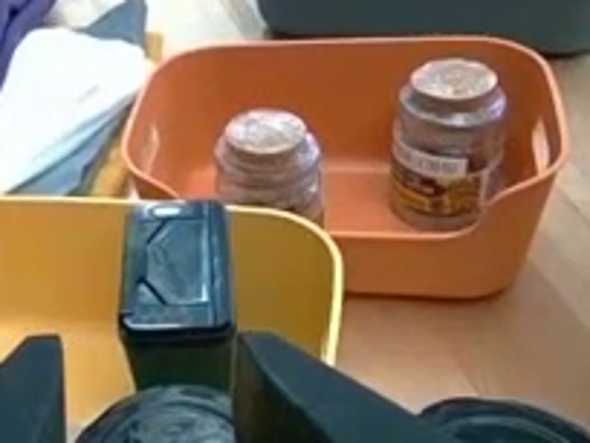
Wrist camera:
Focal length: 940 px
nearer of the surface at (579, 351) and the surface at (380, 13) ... surface at (579, 351)
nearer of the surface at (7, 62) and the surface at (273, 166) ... surface at (273, 166)
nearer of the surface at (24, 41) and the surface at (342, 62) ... surface at (342, 62)
